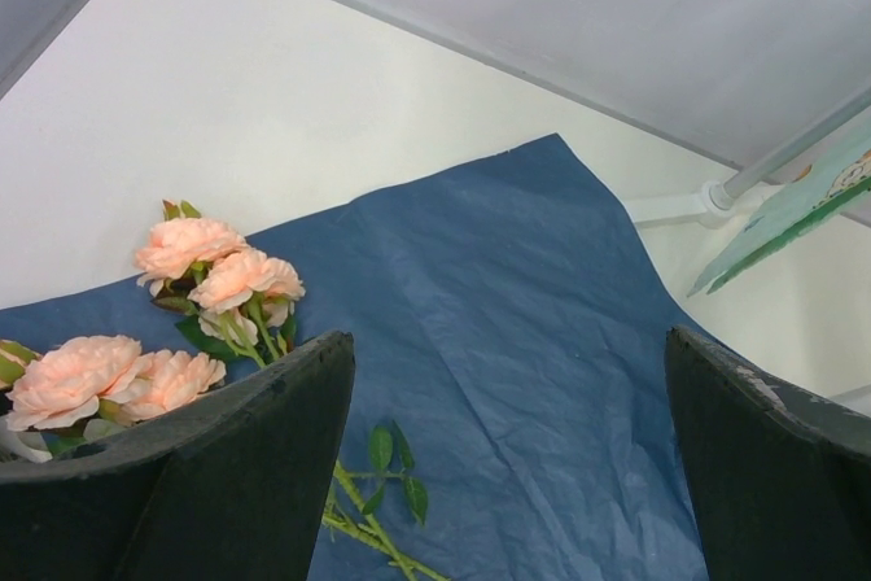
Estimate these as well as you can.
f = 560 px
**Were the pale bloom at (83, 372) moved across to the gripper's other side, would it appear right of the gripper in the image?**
yes

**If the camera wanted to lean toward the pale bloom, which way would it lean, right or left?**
left

